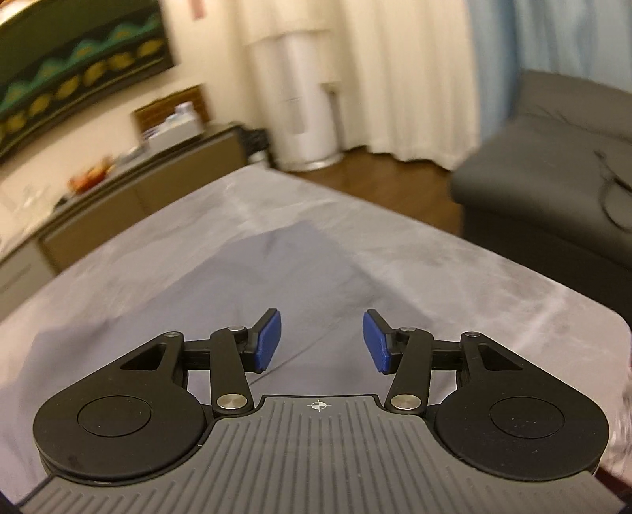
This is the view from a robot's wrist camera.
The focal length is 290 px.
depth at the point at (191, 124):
119.3 centimetres
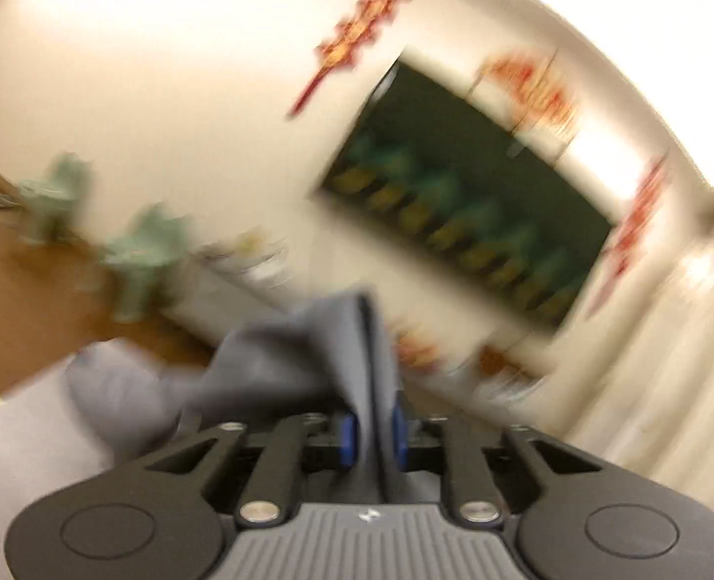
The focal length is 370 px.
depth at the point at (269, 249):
162.7 centimetres
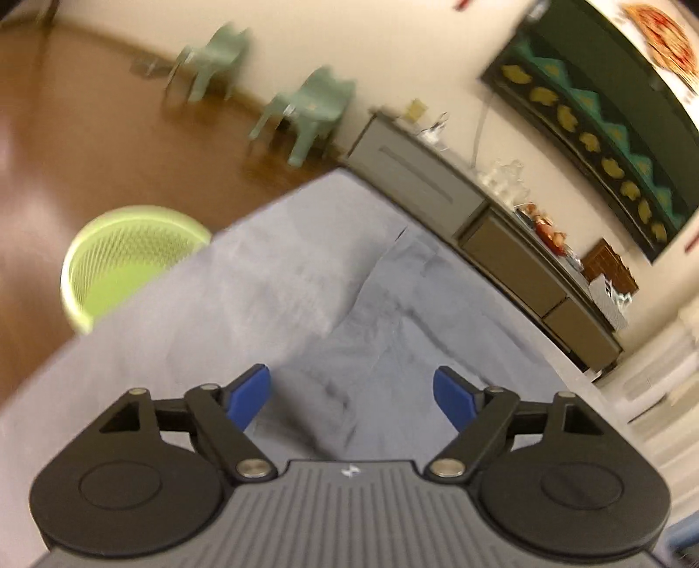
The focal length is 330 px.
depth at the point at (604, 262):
146.1 centimetres
